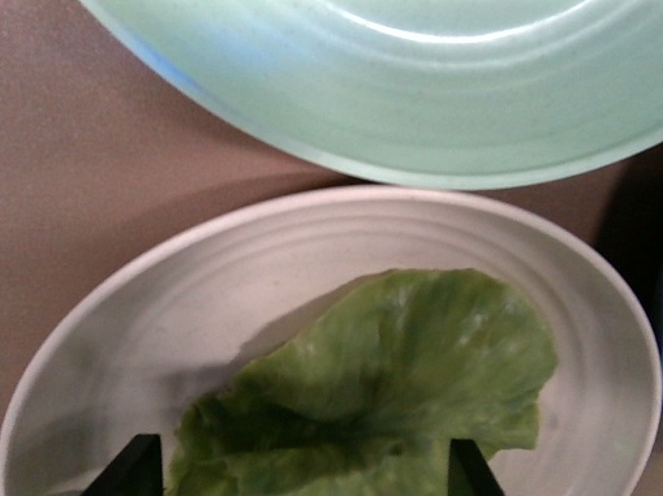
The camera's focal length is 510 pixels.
Q: Quick one: depth of the green lettuce located at (399, 372), in centimetres?
A: Roughly 14.8 cm.
Q: Quick one: depth of the beige plate located at (177, 293), in centimetres?
A: Roughly 12.7 cm.
Q: Quick one: depth of the spot at (93, 266), in centimetres?
A: Roughly 13.3 cm.
Q: Quick one: depth of the spot at (563, 16), in centimetres?
A: Roughly 12.0 cm.
